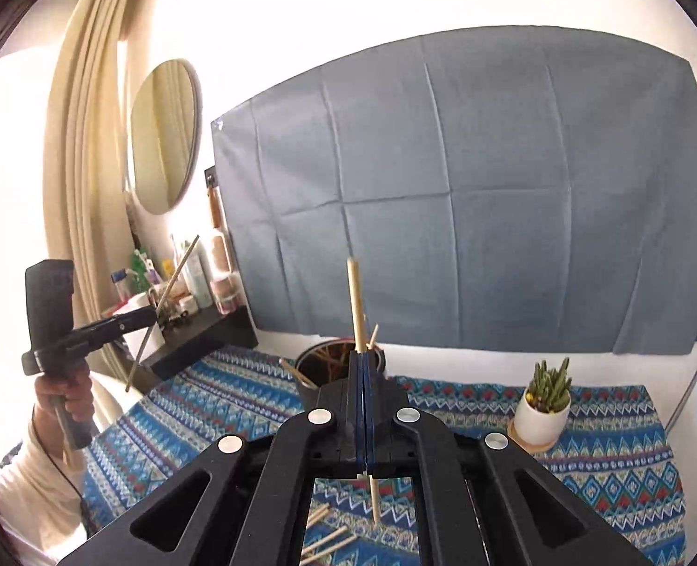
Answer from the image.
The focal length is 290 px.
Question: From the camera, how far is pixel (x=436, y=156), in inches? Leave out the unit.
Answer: 17.0

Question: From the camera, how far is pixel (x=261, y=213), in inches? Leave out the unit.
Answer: 25.9

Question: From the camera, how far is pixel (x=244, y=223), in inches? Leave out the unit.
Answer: 27.4

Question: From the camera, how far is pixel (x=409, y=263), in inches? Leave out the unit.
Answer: 20.7

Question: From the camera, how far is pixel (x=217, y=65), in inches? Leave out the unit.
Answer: 22.1

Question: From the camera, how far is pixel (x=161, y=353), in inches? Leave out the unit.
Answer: 23.5

